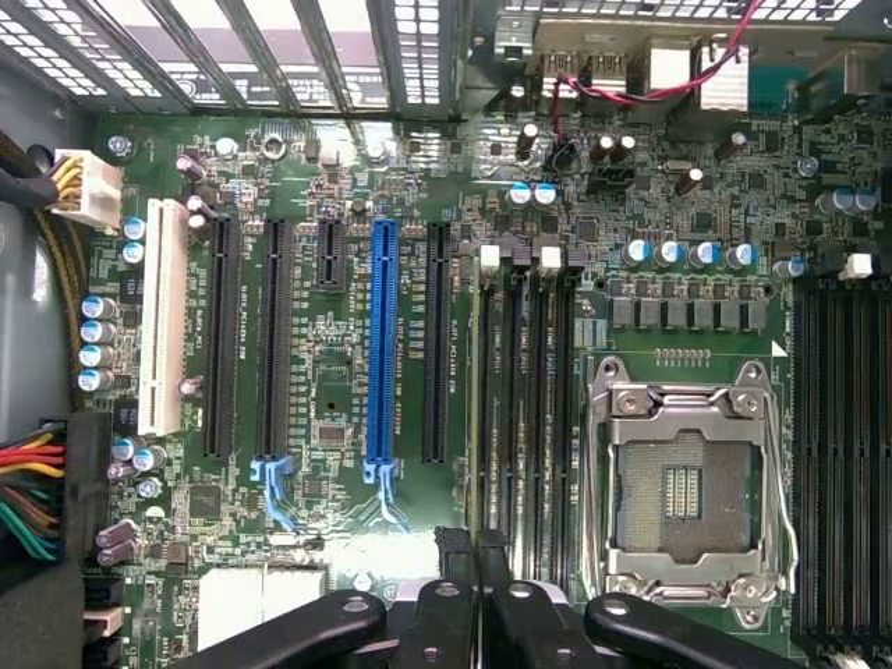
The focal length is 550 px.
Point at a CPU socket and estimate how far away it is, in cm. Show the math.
Location: (683, 501)
Edges: (685, 603), (692, 385)
Size in pixels = sqrt((692 - 685)^2 + (603 - 385)^2) = 218 px
True size: about 8.4 cm
Distance = focal length * true size / size in pixels = 550 * 8.4 / 218 = 21.2 cm
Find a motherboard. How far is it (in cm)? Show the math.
Location: (392, 335)
Edges: (94, 392), (796, 391)
Size in pixels = sqrt((796 - 94)^2 + (392 - 391)^2) = 702 px
True size: about 27.6 cm
Distance = focal length * true size / size in pixels = 550 * 27.6 / 702 = 21.6 cm
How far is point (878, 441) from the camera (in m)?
0.212
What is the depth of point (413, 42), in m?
0.164
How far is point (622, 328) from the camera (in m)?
0.215
